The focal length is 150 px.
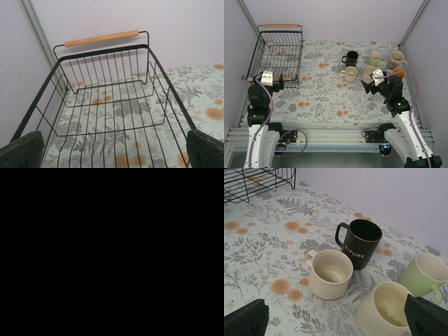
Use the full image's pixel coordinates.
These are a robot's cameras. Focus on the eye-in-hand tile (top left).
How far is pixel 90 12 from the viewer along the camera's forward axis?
20.43 inches

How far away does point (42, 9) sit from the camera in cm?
51.5

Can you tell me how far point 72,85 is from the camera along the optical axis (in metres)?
0.67

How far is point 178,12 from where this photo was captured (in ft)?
1.69

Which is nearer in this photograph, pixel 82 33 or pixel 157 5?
pixel 157 5

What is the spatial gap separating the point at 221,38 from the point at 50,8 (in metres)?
0.62

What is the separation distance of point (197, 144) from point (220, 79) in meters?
0.57

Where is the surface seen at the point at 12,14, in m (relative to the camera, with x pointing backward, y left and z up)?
(-0.438, 0.289, 0.203)

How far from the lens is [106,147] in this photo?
399mm

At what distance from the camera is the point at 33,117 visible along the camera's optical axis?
17.72 inches

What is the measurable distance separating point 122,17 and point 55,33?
0.25m

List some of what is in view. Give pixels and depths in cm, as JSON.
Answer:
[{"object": "bare rack", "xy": [108, 112], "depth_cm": 49.9}]

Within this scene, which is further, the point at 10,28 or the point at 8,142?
the point at 10,28

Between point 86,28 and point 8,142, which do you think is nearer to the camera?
point 8,142

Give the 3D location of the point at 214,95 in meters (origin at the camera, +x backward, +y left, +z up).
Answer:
(-0.480, -0.323, -0.037)

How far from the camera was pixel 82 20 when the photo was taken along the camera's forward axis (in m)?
0.53

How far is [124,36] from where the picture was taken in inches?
19.87

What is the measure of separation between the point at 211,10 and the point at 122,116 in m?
0.46
